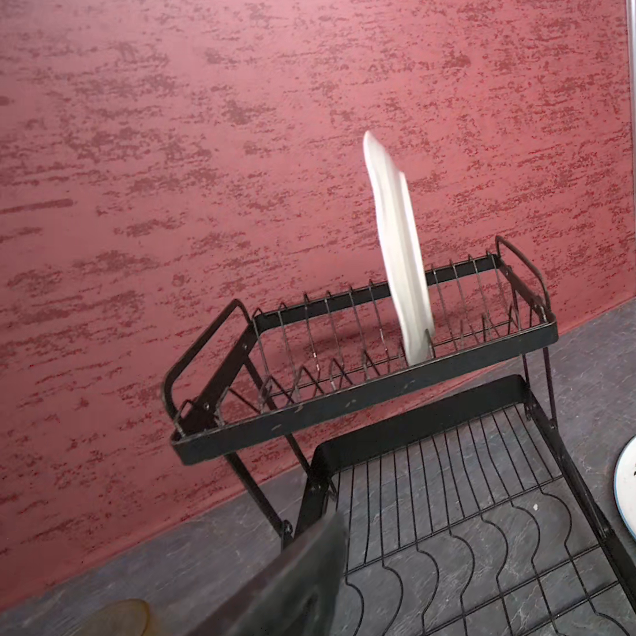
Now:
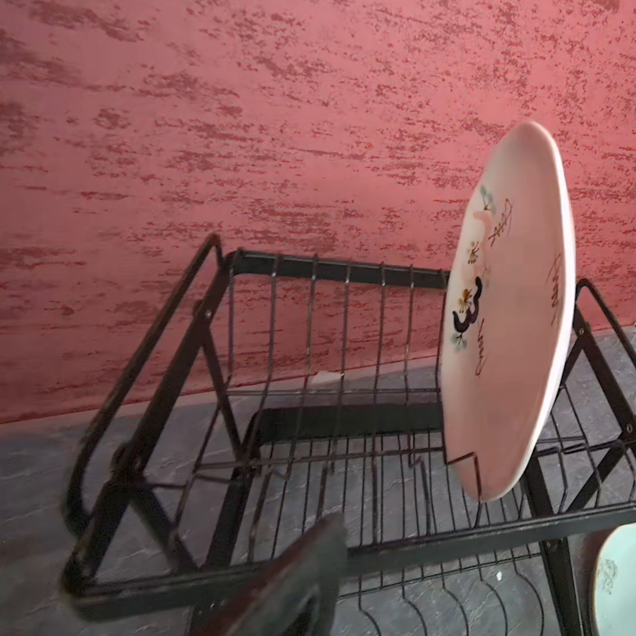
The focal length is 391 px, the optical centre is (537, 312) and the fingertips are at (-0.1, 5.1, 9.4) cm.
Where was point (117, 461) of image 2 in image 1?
[192, 402]
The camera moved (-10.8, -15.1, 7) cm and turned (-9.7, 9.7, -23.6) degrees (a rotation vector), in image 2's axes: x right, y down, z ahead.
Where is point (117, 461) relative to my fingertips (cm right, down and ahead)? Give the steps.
In image 1: (192, 402)
Lens distortion: small
Corrected for the turn = (192, 402) rotated by (9.7, -9.7, 23.6) degrees = (55, 158)
Disparity in y = 158 - 461 = -303 px
Pixels from centre = 158 - 312 = -154 px
Depth = (focal length * move down - pixels from centre * move ahead) / disparity = (391 * (-15.1) - (-154) * 7) / (-303) = (-5904.1 - (-1078)) / (-303) = -4826.1 / (-303) = 15.9 cm
Right of the camera ≈ -17.2 cm
Down from the camera ≈ 5.7 cm
From the fingertips = (right, down, depth) - fingertips = (-17.2, 5.7, 15.9) - (-0.1, 5.1, 9.4) = (-17.1, 0.6, 6.5) cm
Would the fingertips close on that exact spot? no
